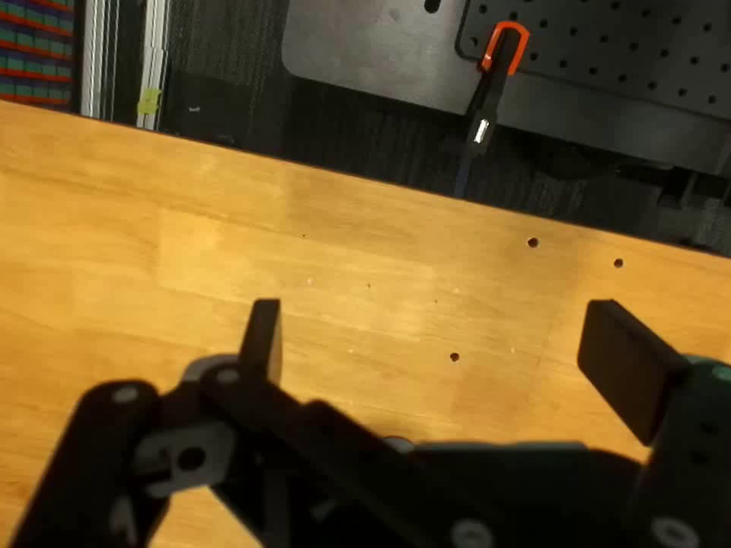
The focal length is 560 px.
| the clamps at pixel (x=492, y=90) range from camera | 482 mm |
| far object the spot at (x=706, y=87) vs the spot at (x=369, y=453) | The spot at (x=706, y=87) |
| larger camera distance the spot at (x=416, y=157) or the spot at (x=375, y=191) | The spot at (x=416, y=157) |
| Euclidean distance the clamps at pixel (x=492, y=90) to the spot at (x=369, y=453) | 450 mm |
| 3D distance between the spot at (x=314, y=65) and the spot at (x=706, y=87) | 341 mm |
| the spot at (x=160, y=246) camera distance | 550 mm |
| distance the spot at (x=160, y=246) to the spot at (x=40, y=149) | 148 mm |
| measured depth of the spot at (x=314, y=65) | 509 mm |
